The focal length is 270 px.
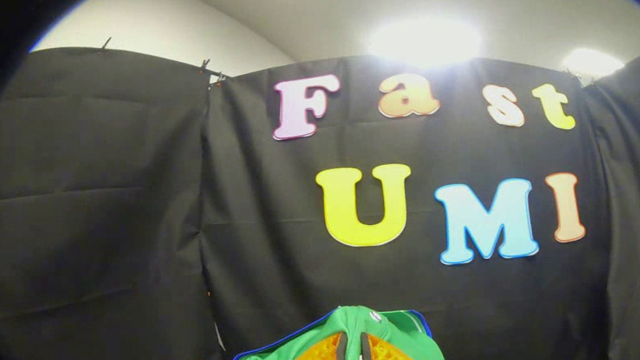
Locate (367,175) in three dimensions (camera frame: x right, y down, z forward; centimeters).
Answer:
(16.5, -1.8, 91.8)

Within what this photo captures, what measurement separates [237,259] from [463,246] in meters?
0.79

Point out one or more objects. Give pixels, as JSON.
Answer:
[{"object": "green garment", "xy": [362, 323]}]

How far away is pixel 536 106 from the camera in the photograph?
79.5 cm

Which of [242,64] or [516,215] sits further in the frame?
[242,64]

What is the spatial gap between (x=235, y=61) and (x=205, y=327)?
163.8cm

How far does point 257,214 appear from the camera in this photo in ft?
3.05

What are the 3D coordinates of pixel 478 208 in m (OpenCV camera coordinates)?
(0.526, 0.090, 0.773)

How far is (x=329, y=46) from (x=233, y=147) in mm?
1728

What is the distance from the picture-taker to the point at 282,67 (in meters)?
1.08

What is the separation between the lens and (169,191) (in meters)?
0.84

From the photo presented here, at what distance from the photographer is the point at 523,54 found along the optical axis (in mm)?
951

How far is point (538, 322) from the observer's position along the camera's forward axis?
58.0cm

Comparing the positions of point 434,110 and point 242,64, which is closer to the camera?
point 434,110

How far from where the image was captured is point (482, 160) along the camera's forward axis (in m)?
0.81

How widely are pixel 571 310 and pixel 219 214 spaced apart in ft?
4.72

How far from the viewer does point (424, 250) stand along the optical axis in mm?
797
